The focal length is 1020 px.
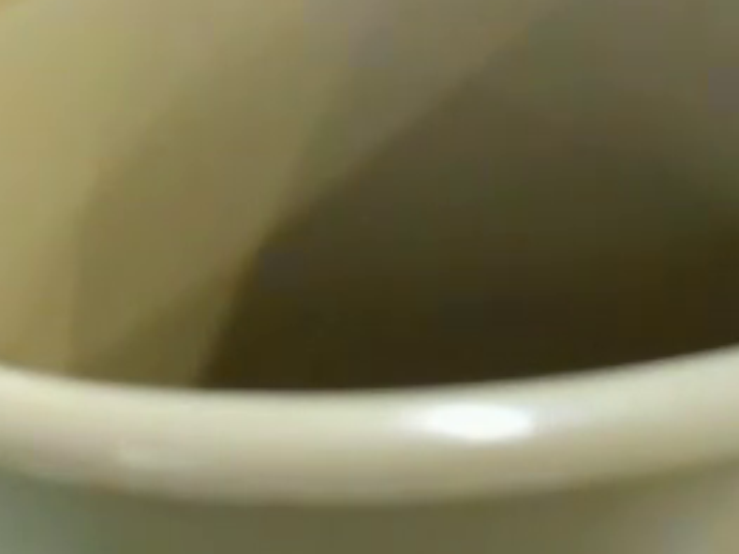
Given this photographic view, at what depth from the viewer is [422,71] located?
11.1cm

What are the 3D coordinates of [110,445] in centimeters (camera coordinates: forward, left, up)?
(4.0, 1.1, -0.7)

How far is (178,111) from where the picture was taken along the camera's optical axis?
4.12 inches

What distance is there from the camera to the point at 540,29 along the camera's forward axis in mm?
107

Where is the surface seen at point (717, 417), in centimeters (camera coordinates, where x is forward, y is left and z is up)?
(3.6, -1.3, -0.5)

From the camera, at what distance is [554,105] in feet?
0.362

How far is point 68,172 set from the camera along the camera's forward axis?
0.096 metres

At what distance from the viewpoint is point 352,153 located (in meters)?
0.115

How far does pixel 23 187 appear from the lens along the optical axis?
9.1 cm

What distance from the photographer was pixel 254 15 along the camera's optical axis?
0.344ft

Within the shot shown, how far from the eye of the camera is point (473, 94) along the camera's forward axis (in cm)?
11.2

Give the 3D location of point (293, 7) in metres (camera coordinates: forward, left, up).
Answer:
(0.106, 0.008, 0.029)
